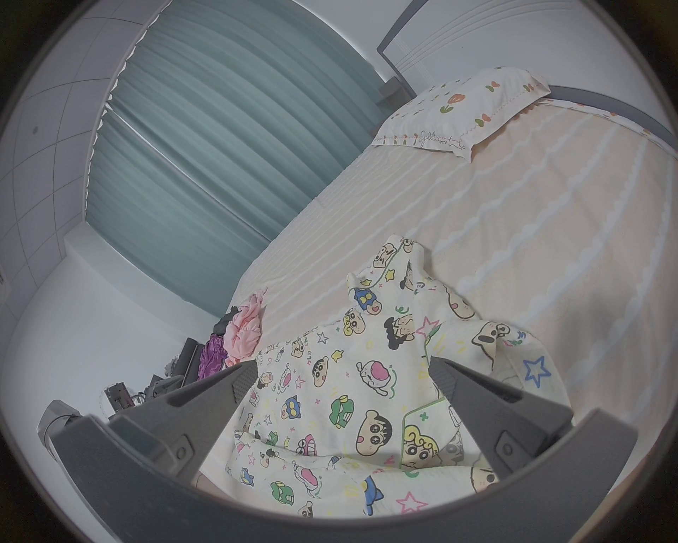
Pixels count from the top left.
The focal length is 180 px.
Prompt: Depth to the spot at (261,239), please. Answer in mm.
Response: 1679 mm

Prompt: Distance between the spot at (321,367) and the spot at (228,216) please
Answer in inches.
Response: 67.4 in

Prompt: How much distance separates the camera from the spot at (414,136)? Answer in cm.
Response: 49.4 cm

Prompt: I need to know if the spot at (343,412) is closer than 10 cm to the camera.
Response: no

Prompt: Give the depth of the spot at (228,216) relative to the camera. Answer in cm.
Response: 150.3 cm

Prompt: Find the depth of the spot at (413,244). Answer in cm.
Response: 27.6 cm

